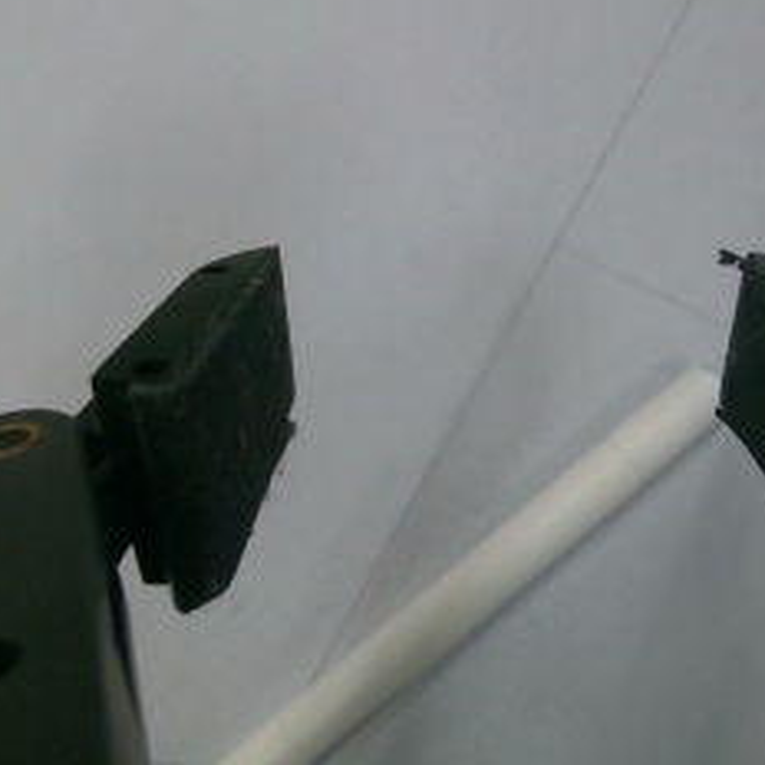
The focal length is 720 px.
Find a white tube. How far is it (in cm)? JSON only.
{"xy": [581, 499], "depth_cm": 15.3}
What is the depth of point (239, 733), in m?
0.159
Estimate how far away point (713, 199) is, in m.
0.174
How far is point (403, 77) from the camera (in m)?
0.188
